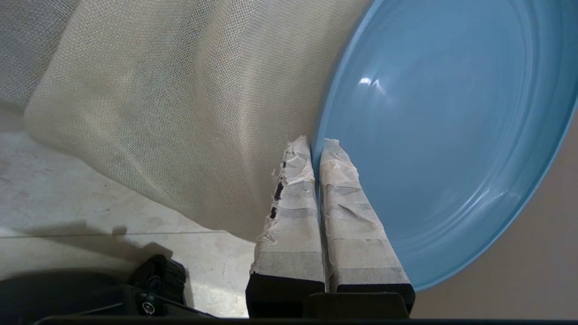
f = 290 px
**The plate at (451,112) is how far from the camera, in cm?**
18.7cm

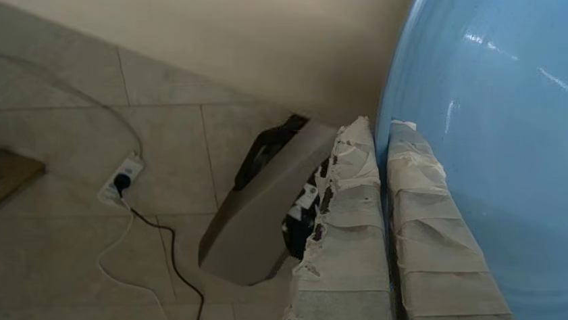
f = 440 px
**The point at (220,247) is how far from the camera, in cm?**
103.2cm

